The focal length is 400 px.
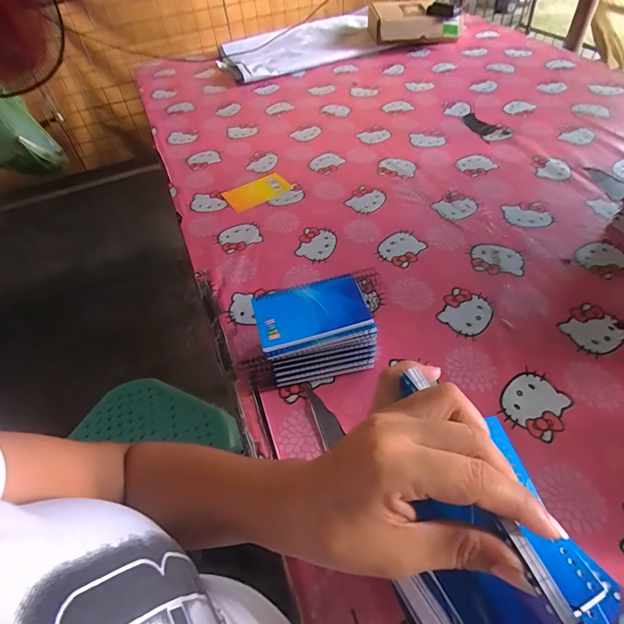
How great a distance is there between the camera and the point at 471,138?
893 millimetres

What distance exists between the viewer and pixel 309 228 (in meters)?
0.726

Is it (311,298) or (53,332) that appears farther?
(53,332)

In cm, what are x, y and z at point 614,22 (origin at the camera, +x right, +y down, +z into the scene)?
(113.9, -108.9, 149.4)

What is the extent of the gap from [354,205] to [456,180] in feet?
0.717

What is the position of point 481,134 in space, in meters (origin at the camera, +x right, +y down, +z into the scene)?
(0.383, -0.402, 0.898)

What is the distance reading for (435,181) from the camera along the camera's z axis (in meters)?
0.795

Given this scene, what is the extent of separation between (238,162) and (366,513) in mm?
865

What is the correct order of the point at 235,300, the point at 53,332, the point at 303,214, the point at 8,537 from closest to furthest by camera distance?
the point at 8,537, the point at 235,300, the point at 303,214, the point at 53,332

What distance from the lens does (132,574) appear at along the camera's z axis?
7.10 inches

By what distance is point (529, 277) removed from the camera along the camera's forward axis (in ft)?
2.022

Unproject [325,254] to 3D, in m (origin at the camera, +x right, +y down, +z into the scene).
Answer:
(0.024, -0.100, 0.690)

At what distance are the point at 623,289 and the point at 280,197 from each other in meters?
0.604

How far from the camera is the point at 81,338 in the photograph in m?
1.879

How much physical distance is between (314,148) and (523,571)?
3.030ft

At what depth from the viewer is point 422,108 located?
3.353 feet

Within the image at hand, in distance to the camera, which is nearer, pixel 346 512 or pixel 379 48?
pixel 346 512

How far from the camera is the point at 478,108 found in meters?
0.985

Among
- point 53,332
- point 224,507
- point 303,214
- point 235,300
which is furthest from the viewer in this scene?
point 53,332

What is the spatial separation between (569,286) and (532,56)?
988 millimetres

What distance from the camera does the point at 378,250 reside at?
0.685 meters

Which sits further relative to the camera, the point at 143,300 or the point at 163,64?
the point at 143,300

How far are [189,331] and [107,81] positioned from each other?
102.4 cm
